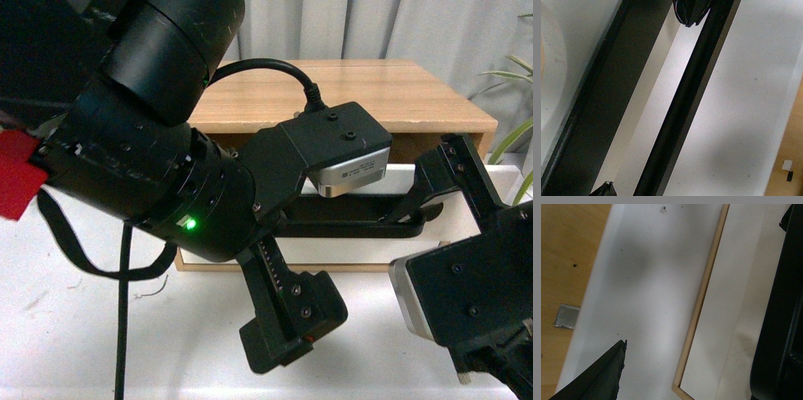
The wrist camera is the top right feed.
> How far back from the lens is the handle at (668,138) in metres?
0.092 m
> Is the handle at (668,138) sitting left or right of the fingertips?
left
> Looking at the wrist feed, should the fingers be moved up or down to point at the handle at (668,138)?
up
